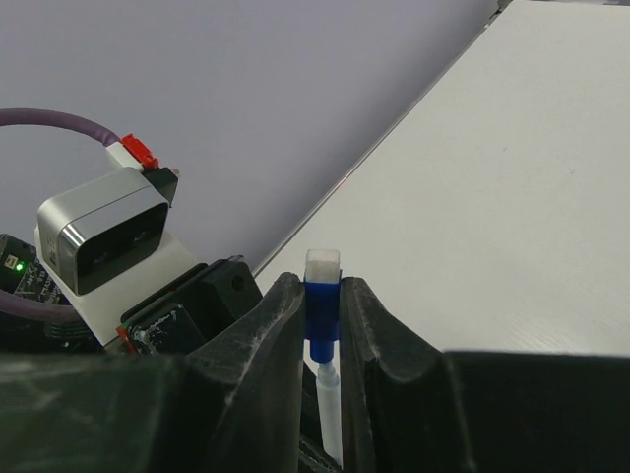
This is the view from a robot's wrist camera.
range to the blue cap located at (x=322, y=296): 138 mm
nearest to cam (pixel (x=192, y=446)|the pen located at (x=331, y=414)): Pixel (x=192, y=446)
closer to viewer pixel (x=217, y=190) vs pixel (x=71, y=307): Pixel (x=71, y=307)
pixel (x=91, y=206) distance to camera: 164 mm
